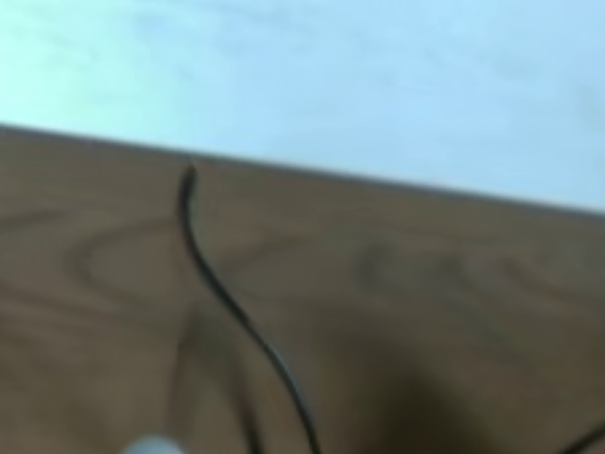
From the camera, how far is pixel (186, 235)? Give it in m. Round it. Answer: Approx. 0.62 m
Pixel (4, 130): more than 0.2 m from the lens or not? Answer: Yes
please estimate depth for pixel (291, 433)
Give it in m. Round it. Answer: Approx. 0.58 m
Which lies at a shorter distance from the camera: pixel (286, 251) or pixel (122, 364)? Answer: Pixel (122, 364)
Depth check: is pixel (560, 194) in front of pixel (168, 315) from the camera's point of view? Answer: No
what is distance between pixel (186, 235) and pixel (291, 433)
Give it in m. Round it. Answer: Approx. 0.15 m
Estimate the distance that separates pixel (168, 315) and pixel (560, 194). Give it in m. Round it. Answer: Approx. 0.45 m
